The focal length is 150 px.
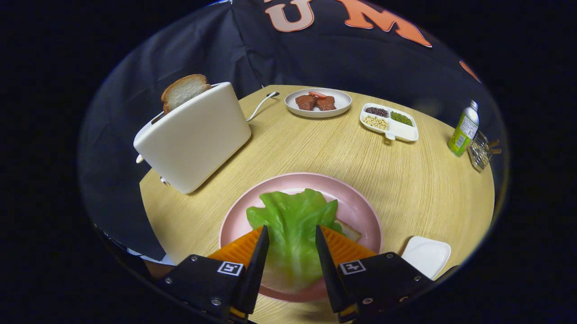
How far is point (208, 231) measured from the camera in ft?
0.634

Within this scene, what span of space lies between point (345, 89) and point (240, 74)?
703 millimetres

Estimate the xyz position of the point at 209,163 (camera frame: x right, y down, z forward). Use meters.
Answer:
(-0.159, -0.010, 0.250)

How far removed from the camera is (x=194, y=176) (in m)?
0.230

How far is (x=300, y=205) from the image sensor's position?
16.4 centimetres

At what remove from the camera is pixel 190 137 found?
192 mm

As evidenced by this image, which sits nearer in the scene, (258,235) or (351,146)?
(258,235)

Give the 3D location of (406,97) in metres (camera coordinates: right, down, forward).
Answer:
(0.455, -0.322, 0.389)

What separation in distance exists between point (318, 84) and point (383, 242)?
78.7cm

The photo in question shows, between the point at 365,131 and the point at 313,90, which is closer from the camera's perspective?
the point at 365,131

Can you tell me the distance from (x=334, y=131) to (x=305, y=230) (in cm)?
25.5

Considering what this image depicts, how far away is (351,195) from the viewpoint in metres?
0.174

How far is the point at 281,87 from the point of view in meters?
0.592

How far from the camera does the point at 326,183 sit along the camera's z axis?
0.197 meters

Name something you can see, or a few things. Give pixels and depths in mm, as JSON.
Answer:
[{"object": "pink plate", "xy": [360, 211], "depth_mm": 163}]

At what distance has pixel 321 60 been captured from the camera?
506 millimetres

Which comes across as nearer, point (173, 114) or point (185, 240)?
point (173, 114)

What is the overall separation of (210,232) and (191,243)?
5.6cm
